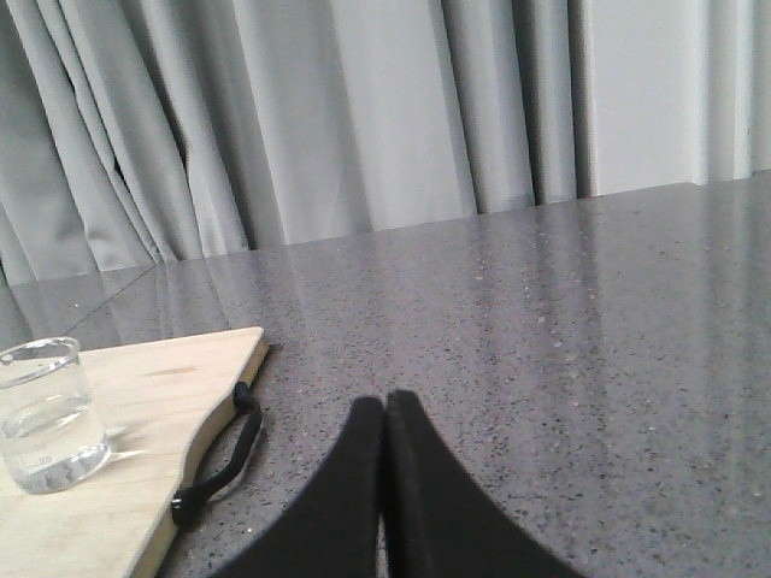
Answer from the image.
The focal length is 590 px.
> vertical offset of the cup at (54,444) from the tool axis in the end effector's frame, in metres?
down by 0.102 m
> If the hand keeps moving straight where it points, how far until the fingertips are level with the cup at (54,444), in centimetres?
13.8 cm
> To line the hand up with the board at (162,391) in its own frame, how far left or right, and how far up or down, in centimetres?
left by 13.7 cm, down by 12.3 cm
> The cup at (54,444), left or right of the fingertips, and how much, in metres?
left by 0.157 m
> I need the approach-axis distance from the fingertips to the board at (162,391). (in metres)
0.219 m
